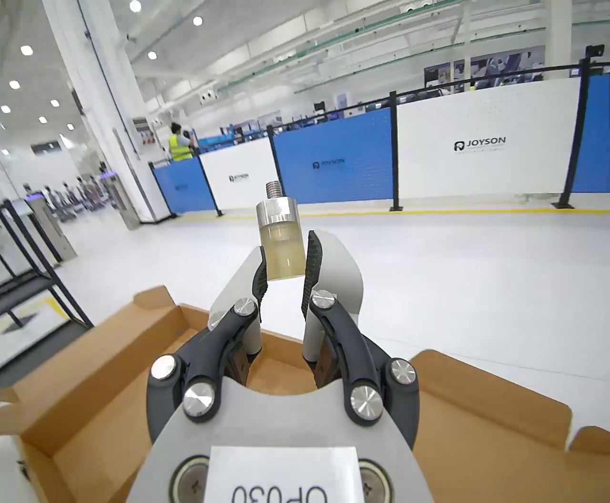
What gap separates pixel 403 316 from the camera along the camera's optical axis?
4.146 feet

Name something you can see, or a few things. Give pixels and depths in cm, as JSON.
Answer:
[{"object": "threaded stud", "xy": [280, 225], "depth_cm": 12.8}]

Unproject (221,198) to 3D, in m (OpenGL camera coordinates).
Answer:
(-1.146, 0.766, -3.788)

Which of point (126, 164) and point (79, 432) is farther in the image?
point (126, 164)

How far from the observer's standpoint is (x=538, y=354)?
2.965 ft

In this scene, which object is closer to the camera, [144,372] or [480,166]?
[144,372]

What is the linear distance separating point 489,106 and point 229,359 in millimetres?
2751

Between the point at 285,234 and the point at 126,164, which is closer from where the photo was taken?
the point at 285,234

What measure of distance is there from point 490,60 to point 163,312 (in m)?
4.66

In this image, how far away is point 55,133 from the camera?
4.16 m

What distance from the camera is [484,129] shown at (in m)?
1.93

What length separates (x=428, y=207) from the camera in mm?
2419

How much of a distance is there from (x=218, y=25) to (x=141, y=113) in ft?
8.64

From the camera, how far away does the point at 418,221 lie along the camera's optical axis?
2214 millimetres

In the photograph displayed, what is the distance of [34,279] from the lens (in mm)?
1200

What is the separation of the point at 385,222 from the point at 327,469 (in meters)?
2.52

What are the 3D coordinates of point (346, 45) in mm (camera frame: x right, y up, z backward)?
(1015, 3682, -4042)

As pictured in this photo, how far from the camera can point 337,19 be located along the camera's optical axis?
12.554ft
